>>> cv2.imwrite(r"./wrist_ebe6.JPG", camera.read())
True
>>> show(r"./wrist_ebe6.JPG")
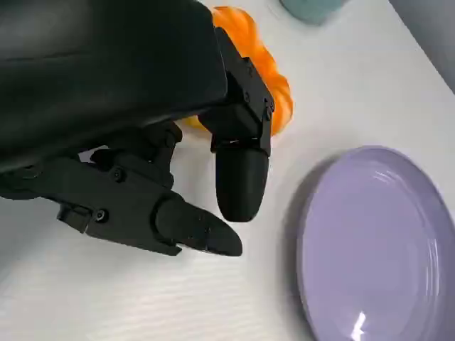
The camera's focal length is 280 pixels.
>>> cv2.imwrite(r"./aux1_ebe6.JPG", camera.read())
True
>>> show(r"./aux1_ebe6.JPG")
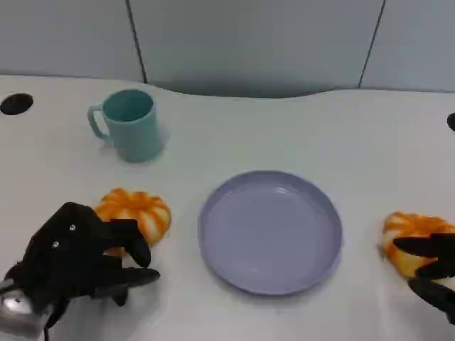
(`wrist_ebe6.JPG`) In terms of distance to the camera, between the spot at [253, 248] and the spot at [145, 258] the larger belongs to the spot at [253, 248].
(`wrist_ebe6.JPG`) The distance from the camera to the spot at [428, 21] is 0.386 metres.
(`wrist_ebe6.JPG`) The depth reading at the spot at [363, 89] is 0.297 metres.
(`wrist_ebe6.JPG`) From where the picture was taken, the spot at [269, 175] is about 0.223 metres away.
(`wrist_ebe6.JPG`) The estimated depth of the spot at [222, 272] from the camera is 0.191 metres.
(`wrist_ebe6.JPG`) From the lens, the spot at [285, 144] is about 0.236 metres away.
